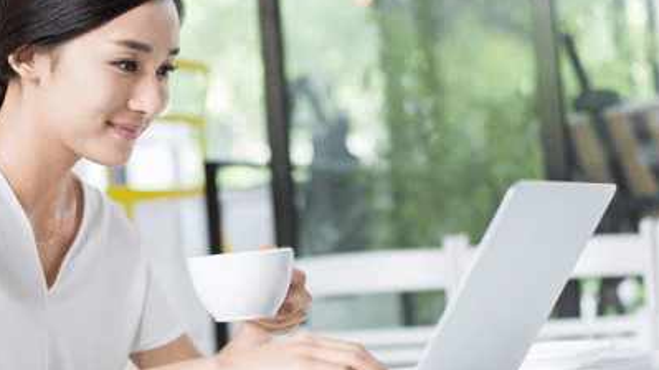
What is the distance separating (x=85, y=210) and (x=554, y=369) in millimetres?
700

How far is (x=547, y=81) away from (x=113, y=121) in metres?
2.14

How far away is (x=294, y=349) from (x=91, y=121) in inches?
19.8

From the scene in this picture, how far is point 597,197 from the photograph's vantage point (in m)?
0.77

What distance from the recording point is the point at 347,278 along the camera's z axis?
2061mm

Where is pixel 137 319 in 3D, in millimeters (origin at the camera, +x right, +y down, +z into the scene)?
(-280, 197, 1294)

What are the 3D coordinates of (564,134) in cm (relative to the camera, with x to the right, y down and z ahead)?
(78, -17, 298)

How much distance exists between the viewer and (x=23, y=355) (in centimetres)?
109

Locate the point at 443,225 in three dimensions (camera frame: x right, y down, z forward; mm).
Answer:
(408, 145, 3211)

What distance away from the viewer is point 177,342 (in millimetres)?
1322

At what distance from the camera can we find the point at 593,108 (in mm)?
3213

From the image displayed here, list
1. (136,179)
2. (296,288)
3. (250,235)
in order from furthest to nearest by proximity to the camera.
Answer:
(136,179) > (250,235) > (296,288)

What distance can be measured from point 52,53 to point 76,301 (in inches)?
13.3

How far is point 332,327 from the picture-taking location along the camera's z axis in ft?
10.8

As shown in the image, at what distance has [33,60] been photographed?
3.65ft

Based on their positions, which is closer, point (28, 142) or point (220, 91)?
point (28, 142)

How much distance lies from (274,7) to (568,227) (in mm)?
2741

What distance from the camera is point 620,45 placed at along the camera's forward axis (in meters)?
3.27

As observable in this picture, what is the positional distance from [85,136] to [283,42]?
2322 millimetres

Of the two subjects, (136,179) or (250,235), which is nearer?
(250,235)

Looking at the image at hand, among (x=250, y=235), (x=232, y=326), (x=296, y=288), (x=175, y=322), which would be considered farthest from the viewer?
(x=250, y=235)

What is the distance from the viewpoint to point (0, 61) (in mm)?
1152

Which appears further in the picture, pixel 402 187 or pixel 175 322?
pixel 402 187
